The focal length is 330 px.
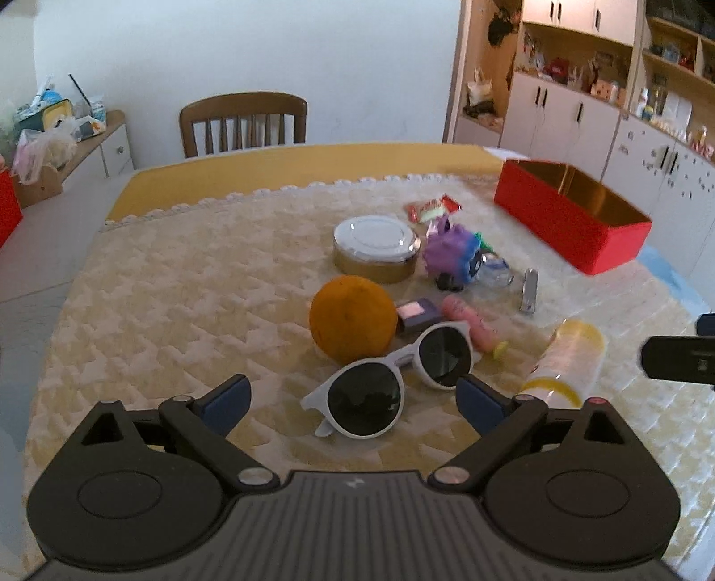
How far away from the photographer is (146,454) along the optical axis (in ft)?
0.19

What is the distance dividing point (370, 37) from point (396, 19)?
135 millimetres

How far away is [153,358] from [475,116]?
10.629ft

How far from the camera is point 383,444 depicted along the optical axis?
17.3 centimetres

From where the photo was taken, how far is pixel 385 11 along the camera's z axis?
884 millimetres

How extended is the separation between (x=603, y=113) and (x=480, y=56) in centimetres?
150.4

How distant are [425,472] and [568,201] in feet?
1.04

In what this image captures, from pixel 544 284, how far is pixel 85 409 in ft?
1.32

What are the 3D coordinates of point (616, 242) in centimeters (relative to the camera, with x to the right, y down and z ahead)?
(29.8, -6.4, 28.8)

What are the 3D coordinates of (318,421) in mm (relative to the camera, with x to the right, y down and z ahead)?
(-20, 70, 182)

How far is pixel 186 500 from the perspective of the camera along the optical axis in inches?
1.89

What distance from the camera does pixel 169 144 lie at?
961mm

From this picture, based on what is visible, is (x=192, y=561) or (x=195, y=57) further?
(x=195, y=57)

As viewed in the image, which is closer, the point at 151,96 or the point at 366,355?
the point at 366,355

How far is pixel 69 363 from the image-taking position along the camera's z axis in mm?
185

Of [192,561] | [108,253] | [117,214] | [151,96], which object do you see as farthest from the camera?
[151,96]

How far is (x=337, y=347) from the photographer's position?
18.9 centimetres

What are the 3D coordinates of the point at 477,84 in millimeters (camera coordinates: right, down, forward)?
(1138, -1972, 2467)

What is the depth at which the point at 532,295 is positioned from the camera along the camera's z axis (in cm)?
26.6

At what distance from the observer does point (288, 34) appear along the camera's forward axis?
85.5 cm

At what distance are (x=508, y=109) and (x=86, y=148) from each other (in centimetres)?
272.4

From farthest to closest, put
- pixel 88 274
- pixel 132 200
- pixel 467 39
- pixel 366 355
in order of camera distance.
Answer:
pixel 467 39, pixel 132 200, pixel 88 274, pixel 366 355

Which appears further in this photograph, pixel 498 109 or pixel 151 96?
pixel 498 109
